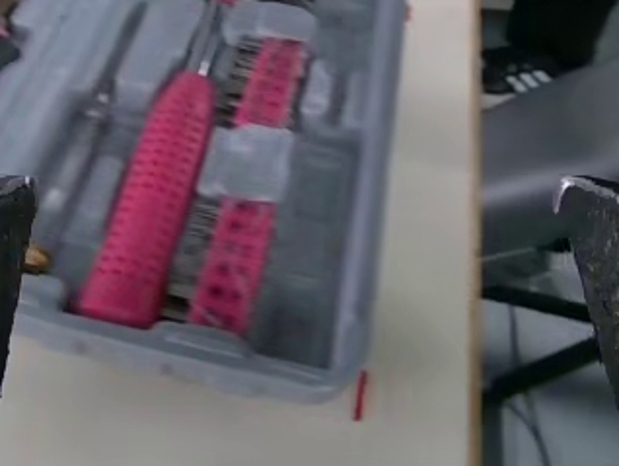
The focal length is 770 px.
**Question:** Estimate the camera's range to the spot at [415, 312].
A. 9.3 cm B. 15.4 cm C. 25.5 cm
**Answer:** C

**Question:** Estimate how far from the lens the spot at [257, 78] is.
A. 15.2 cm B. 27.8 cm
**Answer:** B

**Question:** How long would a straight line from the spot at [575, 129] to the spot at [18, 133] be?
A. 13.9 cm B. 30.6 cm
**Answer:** B

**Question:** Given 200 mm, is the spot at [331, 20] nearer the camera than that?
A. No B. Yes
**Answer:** A

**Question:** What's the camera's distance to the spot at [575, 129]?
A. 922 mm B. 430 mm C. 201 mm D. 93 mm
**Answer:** B

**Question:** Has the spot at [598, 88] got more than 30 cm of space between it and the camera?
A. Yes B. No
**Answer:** A

